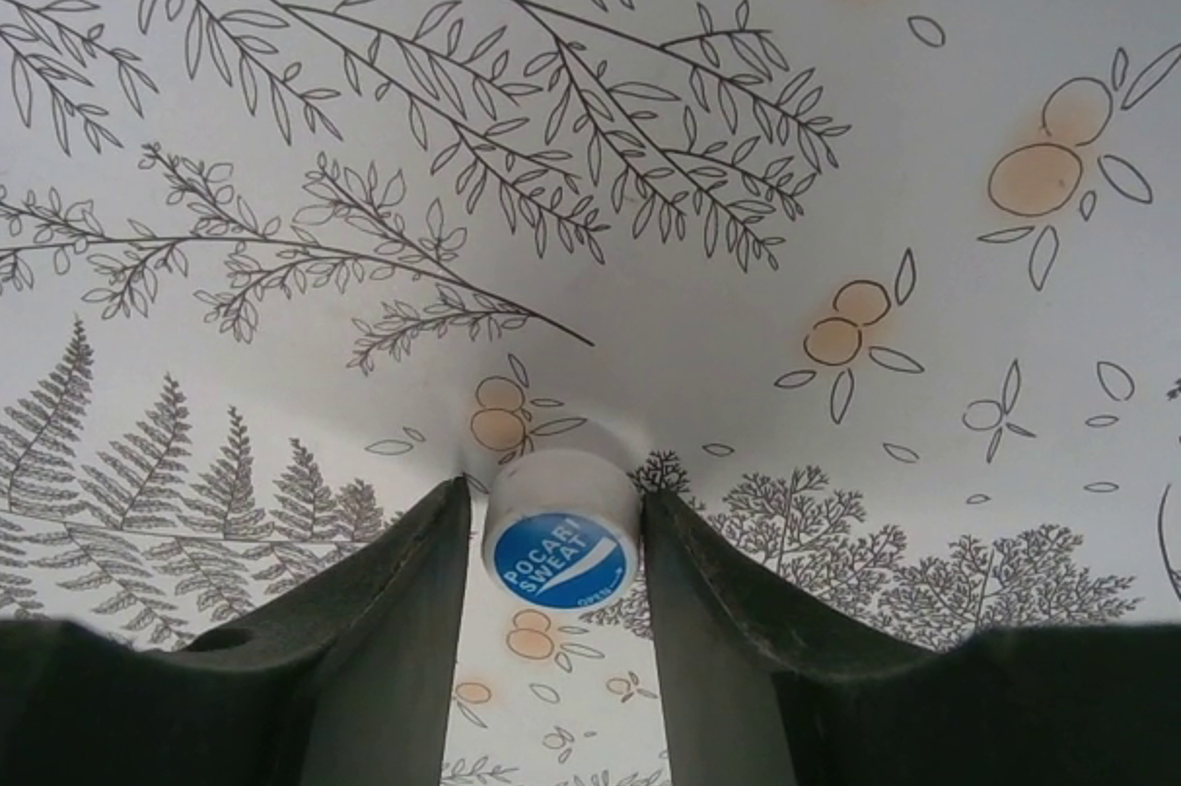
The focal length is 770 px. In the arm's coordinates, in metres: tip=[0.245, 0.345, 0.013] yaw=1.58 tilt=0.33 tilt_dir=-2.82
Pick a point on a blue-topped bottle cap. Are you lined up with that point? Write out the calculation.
Blue-topped bottle cap: pixel (559, 543)
Going straight down, the gripper lands at: (553, 498)
Offset right in the image ≈ 0.002 m
Offset up in the image ≈ 0.002 m
Image right, in the arm's axes = (cos(yaw), sin(yaw)) = (cos(1.58), sin(1.58)) = (-0.009, 1.000)
Image up, in the arm's axes = (-sin(yaw), cos(yaw)) = (-1.000, -0.009)
Move = offset right × image right + offset up × image up = 0.002 × (-0.009, 1.000) + 0.002 × (-1.000, -0.009) = (-0.002, 0.002) m
Target = tip + move = (0.245, 0.345) + (-0.002, 0.002) = (0.243, 0.347) m
Length of the move = √((-0.002)² + 0.002²) = 0.003 m
Lined up (within 0.02 m)? 0.003 < 0.02, so yes
